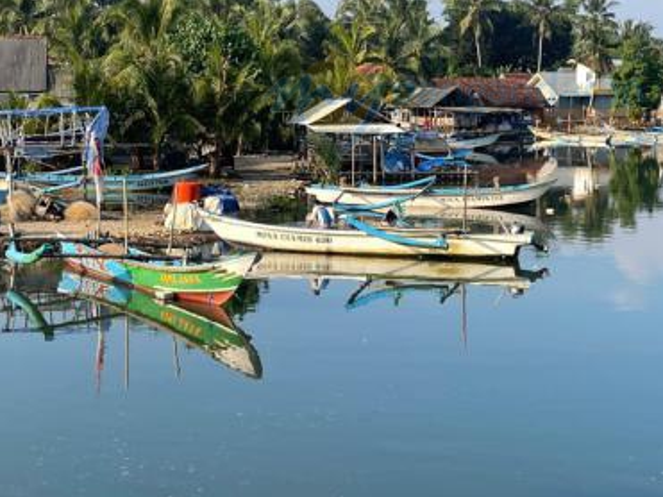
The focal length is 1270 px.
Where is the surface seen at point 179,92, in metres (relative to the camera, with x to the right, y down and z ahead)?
(-5.05, -5.21, 42.06)

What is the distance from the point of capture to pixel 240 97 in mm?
43511

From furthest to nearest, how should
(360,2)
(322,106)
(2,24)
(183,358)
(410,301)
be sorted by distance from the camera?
1. (360,2)
2. (2,24)
3. (322,106)
4. (410,301)
5. (183,358)

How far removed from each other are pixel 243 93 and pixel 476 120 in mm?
27232

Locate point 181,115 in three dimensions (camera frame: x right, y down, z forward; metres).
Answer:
(-4.97, -4.42, 41.93)

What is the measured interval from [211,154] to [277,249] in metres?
16.4

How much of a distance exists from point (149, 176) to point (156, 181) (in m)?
0.26

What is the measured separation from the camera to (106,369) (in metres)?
18.6

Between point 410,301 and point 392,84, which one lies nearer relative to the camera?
point 410,301

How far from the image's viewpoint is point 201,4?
6575cm

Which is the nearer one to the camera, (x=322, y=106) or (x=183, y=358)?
(x=183, y=358)

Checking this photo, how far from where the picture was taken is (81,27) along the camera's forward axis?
5169cm

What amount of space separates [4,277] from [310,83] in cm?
2519

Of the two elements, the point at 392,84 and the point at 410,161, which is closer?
the point at 410,161

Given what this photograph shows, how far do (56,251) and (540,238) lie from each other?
1170cm

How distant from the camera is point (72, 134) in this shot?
37032 mm

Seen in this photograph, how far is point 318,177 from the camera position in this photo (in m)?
42.8

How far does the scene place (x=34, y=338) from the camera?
20842 millimetres

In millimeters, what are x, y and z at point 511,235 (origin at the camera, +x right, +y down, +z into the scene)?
(3884, -293, 27243)

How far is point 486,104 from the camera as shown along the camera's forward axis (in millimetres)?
70476

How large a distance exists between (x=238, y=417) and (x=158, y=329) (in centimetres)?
559

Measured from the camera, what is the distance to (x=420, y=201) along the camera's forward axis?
118 feet

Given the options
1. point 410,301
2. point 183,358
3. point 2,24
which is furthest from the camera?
point 2,24
